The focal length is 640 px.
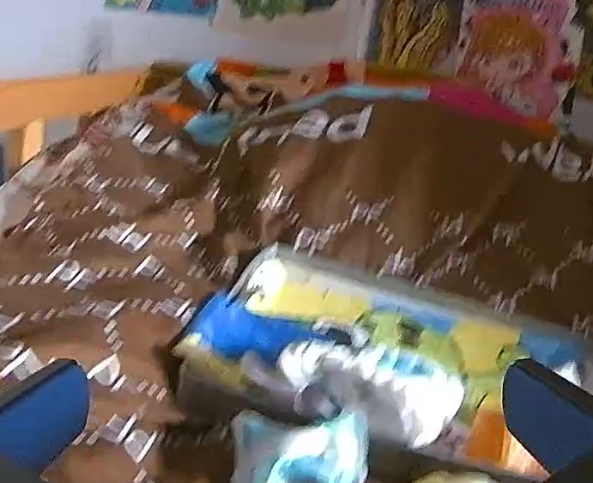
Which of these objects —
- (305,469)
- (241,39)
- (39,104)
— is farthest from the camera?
(241,39)

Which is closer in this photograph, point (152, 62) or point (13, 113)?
point (13, 113)

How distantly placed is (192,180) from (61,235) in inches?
9.96

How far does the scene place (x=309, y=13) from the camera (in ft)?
3.945

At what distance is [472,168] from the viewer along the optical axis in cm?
77.6

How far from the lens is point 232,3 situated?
122.0 centimetres

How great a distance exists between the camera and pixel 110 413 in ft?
1.182

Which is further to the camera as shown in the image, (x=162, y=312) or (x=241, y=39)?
(x=241, y=39)

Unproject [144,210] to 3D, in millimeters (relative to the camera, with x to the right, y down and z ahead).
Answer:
(-159, -32, 661)

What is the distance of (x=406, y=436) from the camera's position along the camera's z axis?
1.313ft

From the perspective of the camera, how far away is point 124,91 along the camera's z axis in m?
1.014

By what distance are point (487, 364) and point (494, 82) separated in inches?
29.79

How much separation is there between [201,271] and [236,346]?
0.102 m

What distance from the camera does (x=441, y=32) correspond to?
1.172 metres

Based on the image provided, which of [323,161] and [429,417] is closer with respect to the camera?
[429,417]

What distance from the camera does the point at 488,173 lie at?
30.46 inches

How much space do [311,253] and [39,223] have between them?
0.912 feet

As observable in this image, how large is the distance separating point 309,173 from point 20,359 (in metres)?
0.475

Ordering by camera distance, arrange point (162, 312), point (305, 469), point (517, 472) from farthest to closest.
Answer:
point (162, 312) > point (517, 472) > point (305, 469)

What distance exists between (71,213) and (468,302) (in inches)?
15.94

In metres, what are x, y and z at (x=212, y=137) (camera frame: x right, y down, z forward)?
(-0.126, -0.154, 0.947)

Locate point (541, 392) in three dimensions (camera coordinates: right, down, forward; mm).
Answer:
(50, 31, 121)

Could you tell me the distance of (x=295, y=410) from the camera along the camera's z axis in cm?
40.4
